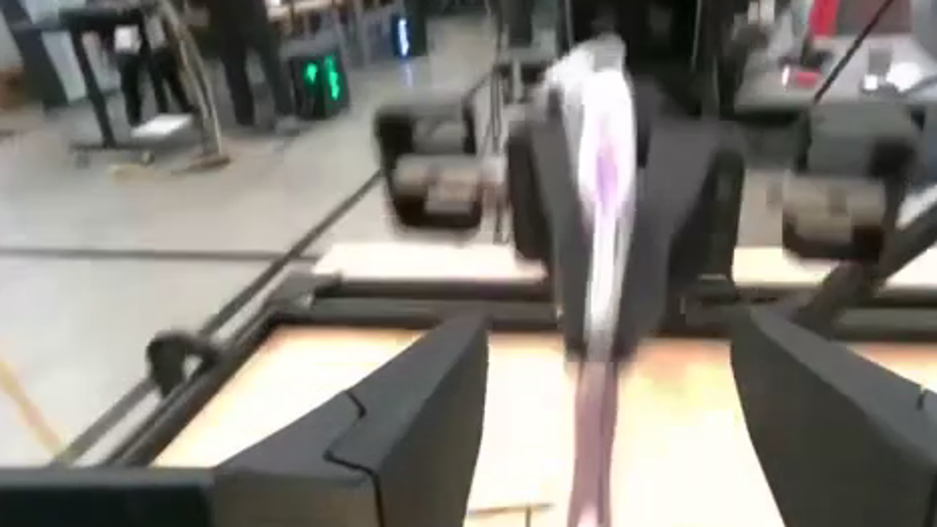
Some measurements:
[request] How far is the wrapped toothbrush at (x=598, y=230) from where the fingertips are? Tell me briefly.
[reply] It's 0.057 m.
